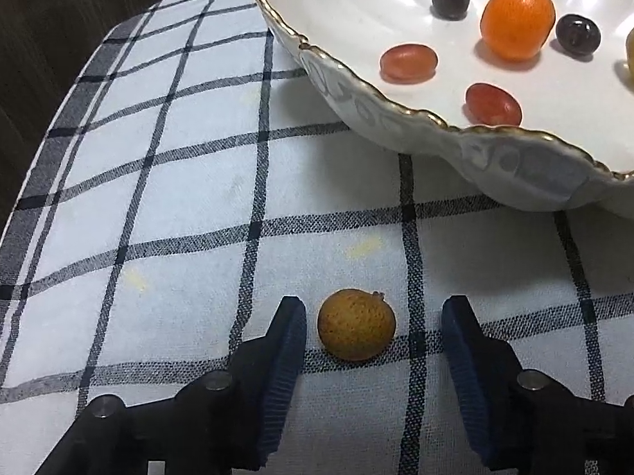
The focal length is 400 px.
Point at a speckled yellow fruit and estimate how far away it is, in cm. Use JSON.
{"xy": [357, 325], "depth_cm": 10.8}
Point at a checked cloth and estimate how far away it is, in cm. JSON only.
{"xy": [185, 219], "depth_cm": 15.3}
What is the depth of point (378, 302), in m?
0.11
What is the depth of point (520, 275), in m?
0.13
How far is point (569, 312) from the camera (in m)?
0.12
